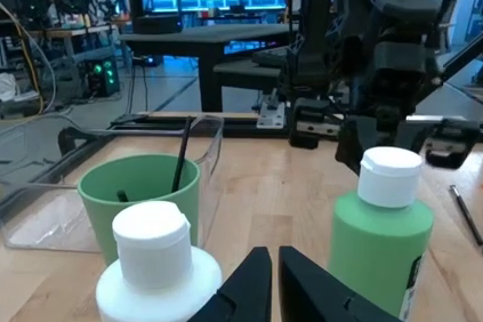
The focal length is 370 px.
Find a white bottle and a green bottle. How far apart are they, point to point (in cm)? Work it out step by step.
White bottle: pixel (162, 280), depth ≈ 13.3 cm
Green bottle: pixel (384, 219), depth ≈ 17.8 cm
Difference in the image plane ≈ 10.0 cm
Depth difference = 17.8 − 13.3 = 4.5 cm
Total distance = √(difference in the image plane² + depth difference²) = √(10.0² + 4.5²) = 11.0 cm
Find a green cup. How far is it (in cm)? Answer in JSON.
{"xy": [139, 174], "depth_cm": 30.0}
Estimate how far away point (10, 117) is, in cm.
363.8
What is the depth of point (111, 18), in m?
4.50
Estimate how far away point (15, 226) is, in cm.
38.4
